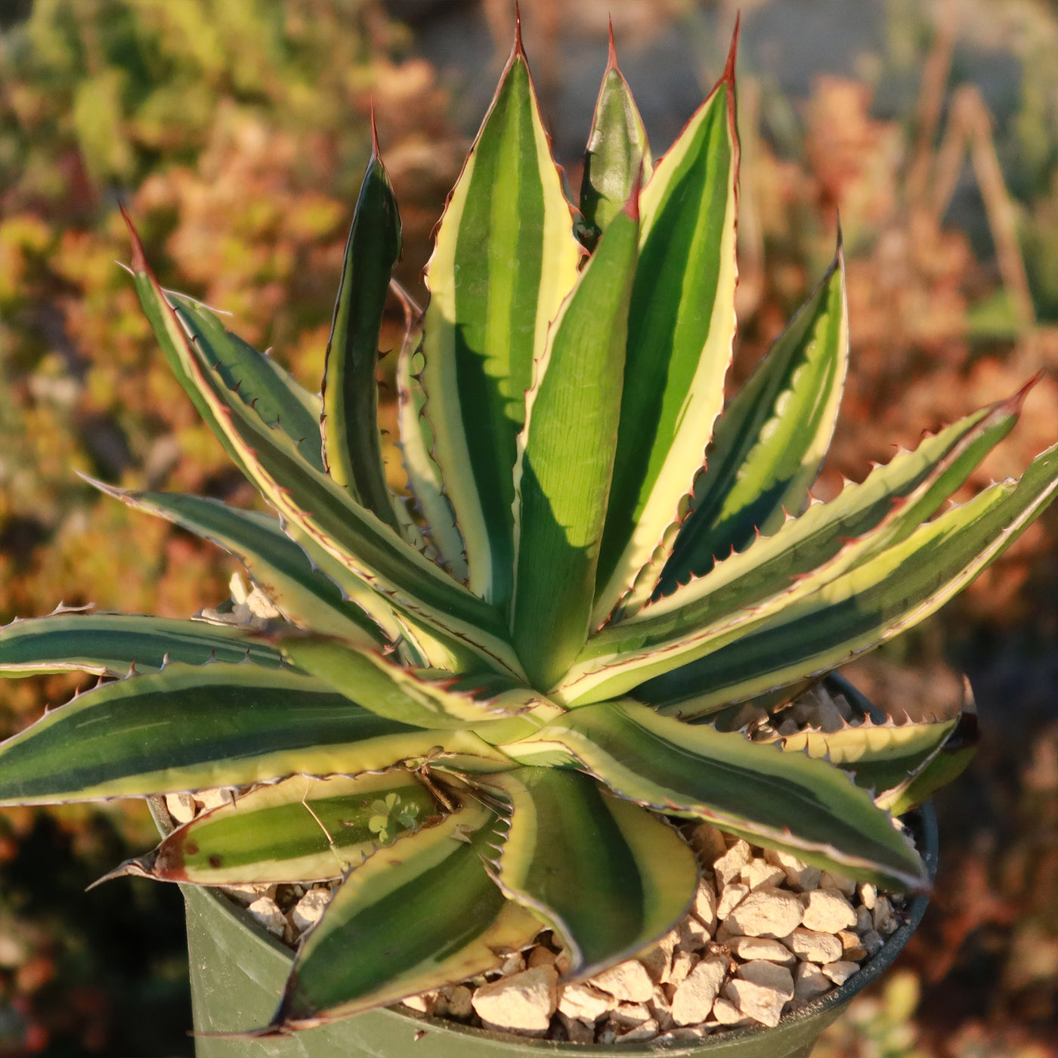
For this photo, is the pointed leaf tip at (x=732, y=53) or the leaf with cream edge at (x=672, y=343) closer to the camera? The pointed leaf tip.
From where this photo was taken, how far away is the small pebble at (x=518, y=1001)? Answer in centimetres. About 32.3 cm.
If I'm looking through this camera, how far away is pixel (x=654, y=431)? Answer in centimetres. About 35.9 cm.
Tell me how far into the scene the agave leaf at (x=494, y=317) sits, measured from the camera. Answer in centimetres. About 36.5 cm.
What's the straight distance from the pointed leaf tip at (x=732, y=53) over to the small pebble at (x=518, y=1001)? Answer in centimetres. About 17.5 cm.
Estimate the distance between the camera and pixel (x=539, y=490). Answer in centimetres. About 33.7 cm.
If I'm looking through this camera, how far away is pixel (x=497, y=665)? Answer in centimetres. About 34.9 cm.
